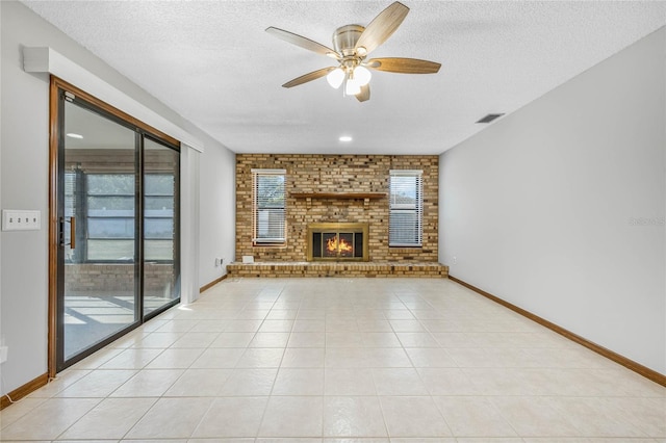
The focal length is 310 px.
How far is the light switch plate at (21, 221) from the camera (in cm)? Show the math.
Opposite edges: (1, 220), (40, 220)
Real size ≈ 24.1 cm
Size in pixels = 40 - 1 = 39 px
Distance from the camera = focal length * real size / size in pixels = 310 * 24.1 / 39 = 191.6 cm
